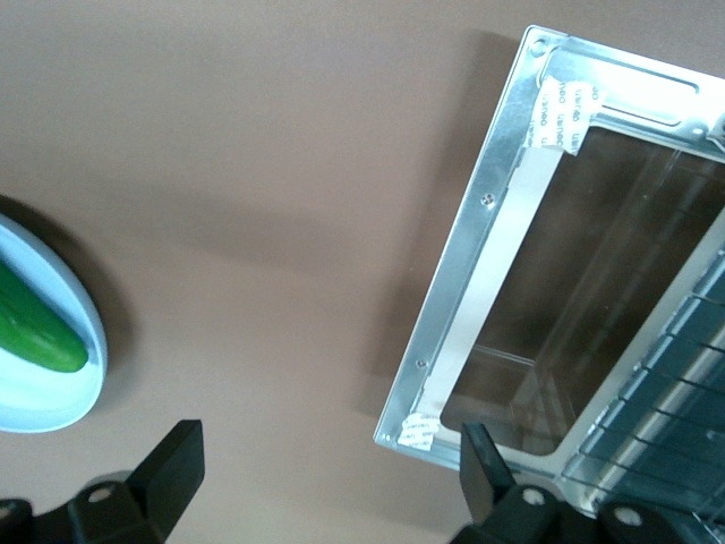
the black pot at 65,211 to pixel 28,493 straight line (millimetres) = black pot not visible
distance from camera to pixel 542,509 (millimetres) = 91
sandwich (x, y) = no sandwich in view
the oven door at 476,249 observed depth (millimetres) = 258
